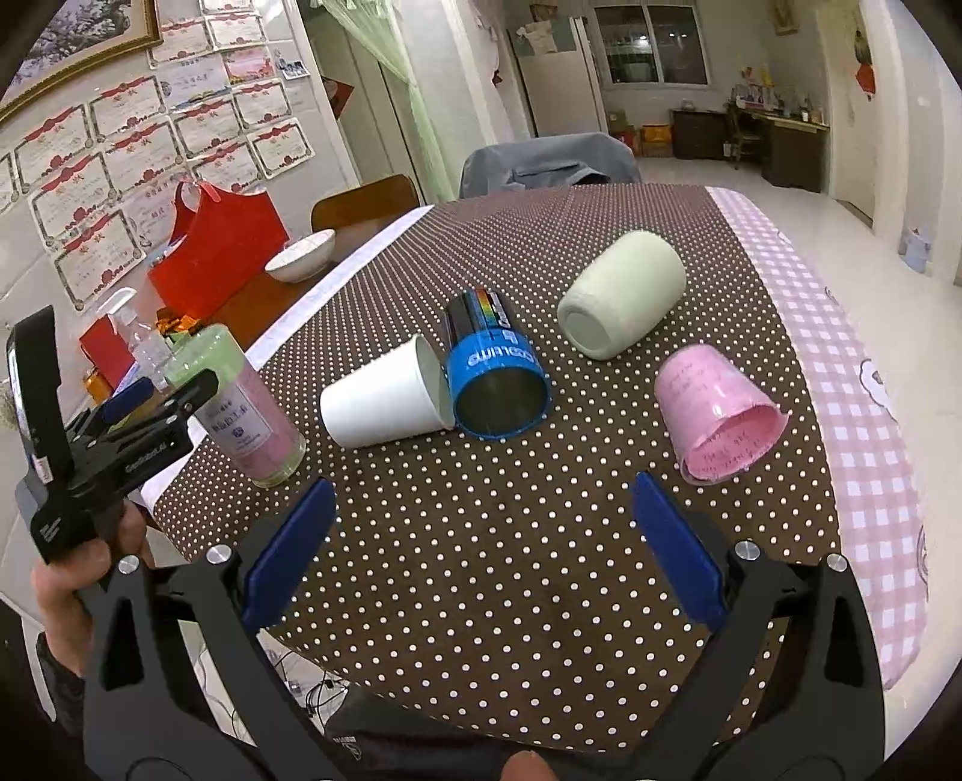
Is it correct to say that the pale green cup at (626, 294) sits farther from the camera than the pink cup at (716, 408)?
A: no
B: yes
Answer:
B
If a hook dragged the pink cup at (716, 408) horizontally until it reached the nearer side edge of the picture, would it move left or right?
A: right
B: left
Answer:
A
If the robot grabbed the pale green cup at (626, 294) when it meant to grab the white paper cup at (379, 408), did it err to the left or right?
A: left
B: right
Answer:
B
If an ultrasonic sensor beside the lens pinged both, which echo would return last: the pink cup at (716, 408) or the white paper cup at (379, 408)?
A: the white paper cup
B: the pink cup
Answer:
A
If columns are counted from the image's right edge, is the pink cup at (716, 408)'s column number minus the white paper cup at (379, 408)'s negative or positive?
A: positive
B: negative
Answer:
B
